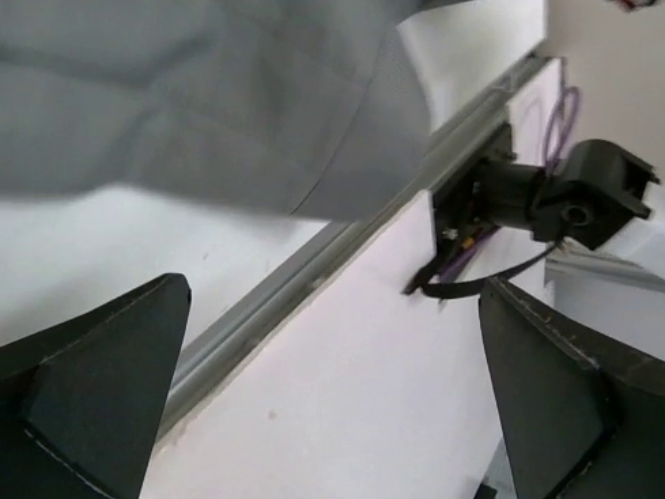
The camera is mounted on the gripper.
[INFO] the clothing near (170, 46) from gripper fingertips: 118mm.
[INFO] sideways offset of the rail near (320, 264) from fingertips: 15mm left.
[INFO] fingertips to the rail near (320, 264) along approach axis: 121mm.
